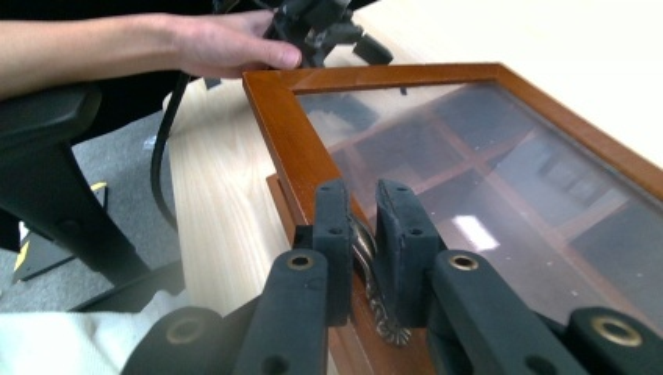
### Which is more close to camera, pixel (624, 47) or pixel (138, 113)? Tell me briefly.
I'd say pixel (624, 47).

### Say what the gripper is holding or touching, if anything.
The gripper's fingers are around the ornate metal piece on the front of the wooden frame.

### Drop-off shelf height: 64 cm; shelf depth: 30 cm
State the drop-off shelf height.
64 cm

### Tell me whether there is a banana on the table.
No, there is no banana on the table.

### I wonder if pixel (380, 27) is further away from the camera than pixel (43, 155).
Yes

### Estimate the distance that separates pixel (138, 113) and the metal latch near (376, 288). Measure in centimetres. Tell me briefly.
Estimated: 153.6 cm.

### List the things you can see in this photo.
I can see a wooden box with a clear lid, a light wood table, a person's hand and arm, a black armrest, a pale cloth, a black cable and dark gripper fingers.

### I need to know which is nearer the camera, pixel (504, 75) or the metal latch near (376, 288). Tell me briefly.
The metal latch near (376, 288), by the look of it.

